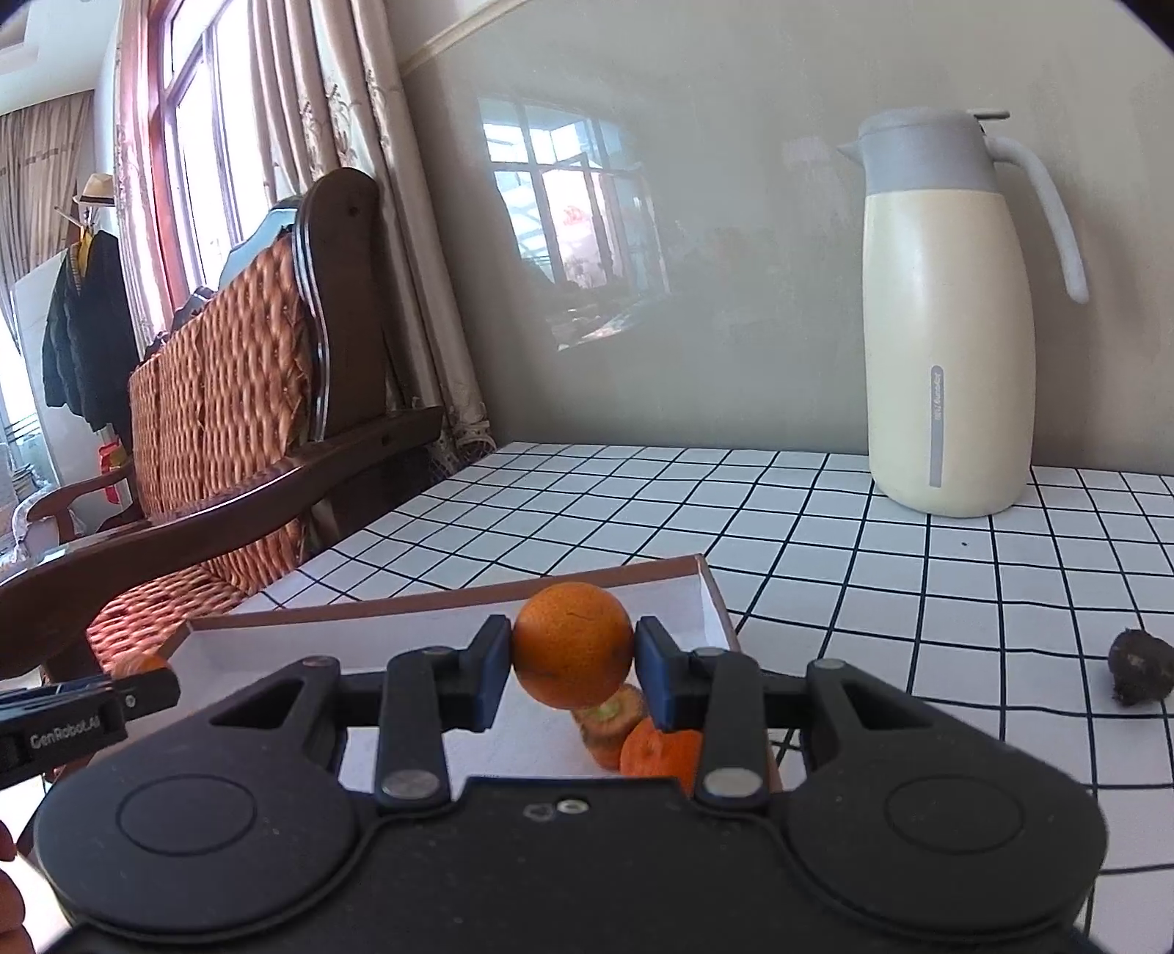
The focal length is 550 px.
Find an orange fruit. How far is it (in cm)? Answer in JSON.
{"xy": [572, 630], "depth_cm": 13.0}
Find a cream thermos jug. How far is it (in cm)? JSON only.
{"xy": [947, 299], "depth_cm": 26.0}
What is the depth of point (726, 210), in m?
0.446
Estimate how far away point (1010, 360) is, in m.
0.257
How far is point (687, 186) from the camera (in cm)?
45.5
